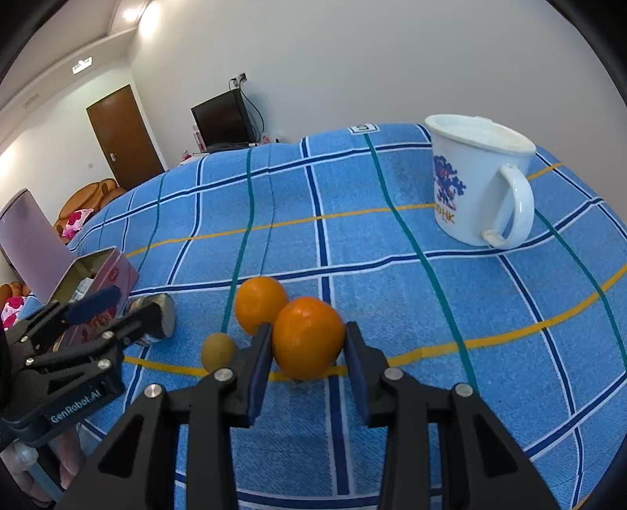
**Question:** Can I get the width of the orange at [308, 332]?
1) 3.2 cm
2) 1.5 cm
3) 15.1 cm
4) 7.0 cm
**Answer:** 1

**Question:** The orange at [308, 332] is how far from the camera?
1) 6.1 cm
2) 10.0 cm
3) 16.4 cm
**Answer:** 2

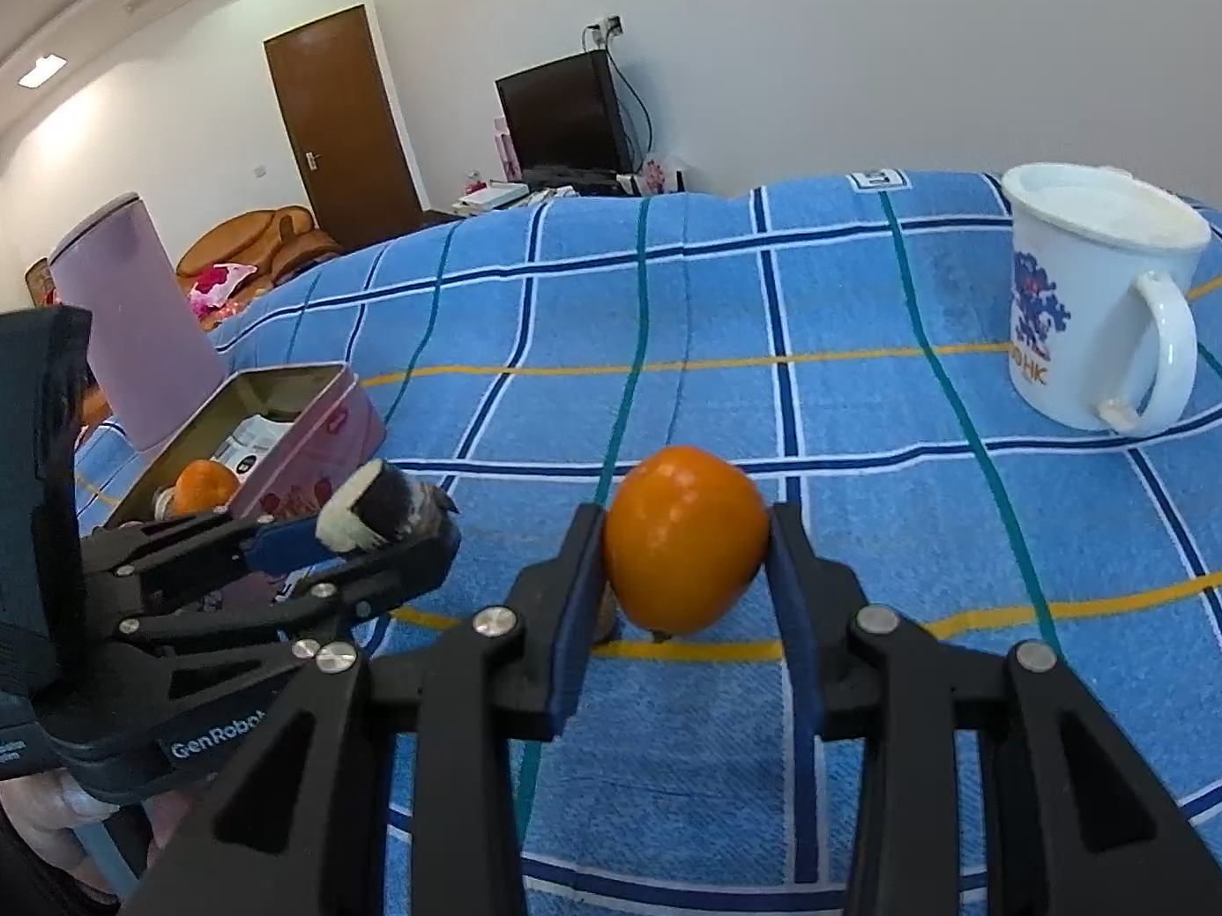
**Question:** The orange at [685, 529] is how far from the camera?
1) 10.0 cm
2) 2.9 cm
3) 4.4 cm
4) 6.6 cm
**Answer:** 1

